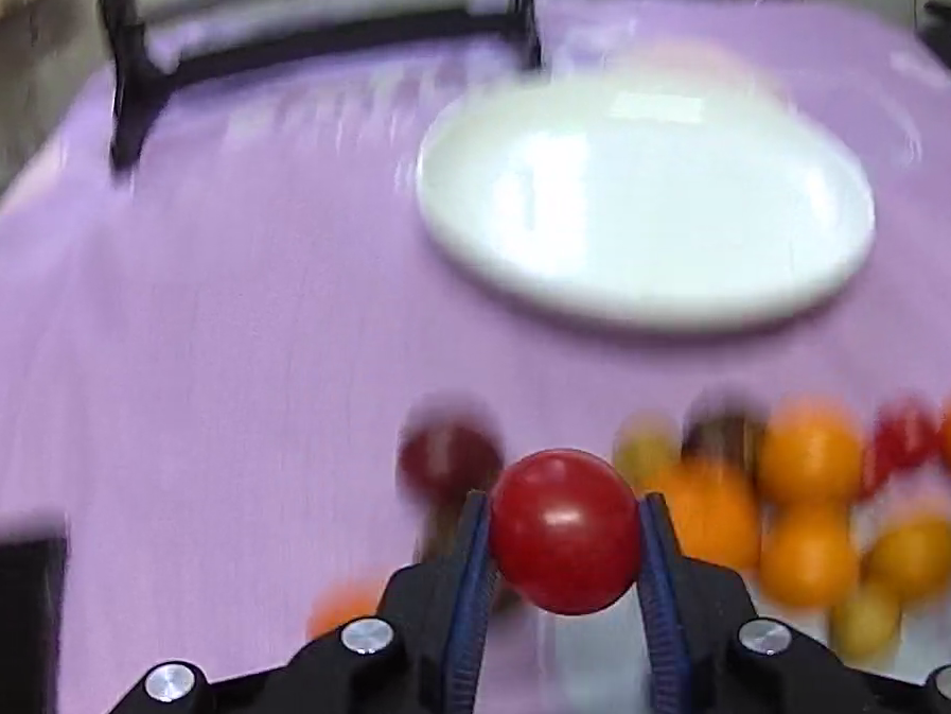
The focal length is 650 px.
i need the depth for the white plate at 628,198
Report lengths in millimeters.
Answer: 367 mm
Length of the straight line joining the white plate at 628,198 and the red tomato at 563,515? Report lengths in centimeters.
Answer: 29 cm
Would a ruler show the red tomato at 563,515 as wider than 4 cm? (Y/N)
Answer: N
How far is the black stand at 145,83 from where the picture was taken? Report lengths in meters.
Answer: 0.44 m
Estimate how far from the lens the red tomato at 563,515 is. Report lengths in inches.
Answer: 4 in
